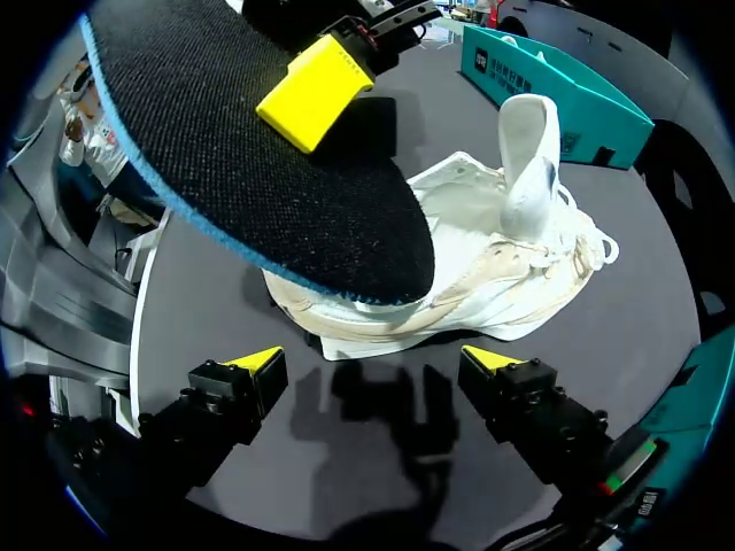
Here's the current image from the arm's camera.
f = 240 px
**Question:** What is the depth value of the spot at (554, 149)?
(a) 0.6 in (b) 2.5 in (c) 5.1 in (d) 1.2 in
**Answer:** (b)

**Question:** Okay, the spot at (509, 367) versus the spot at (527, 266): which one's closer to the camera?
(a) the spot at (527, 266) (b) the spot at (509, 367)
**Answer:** (b)

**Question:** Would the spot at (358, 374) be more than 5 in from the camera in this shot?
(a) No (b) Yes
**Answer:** (b)

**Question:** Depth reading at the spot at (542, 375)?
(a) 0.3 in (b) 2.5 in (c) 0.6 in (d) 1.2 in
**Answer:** (b)

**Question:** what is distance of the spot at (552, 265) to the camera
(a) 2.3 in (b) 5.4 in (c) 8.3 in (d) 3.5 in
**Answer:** (b)

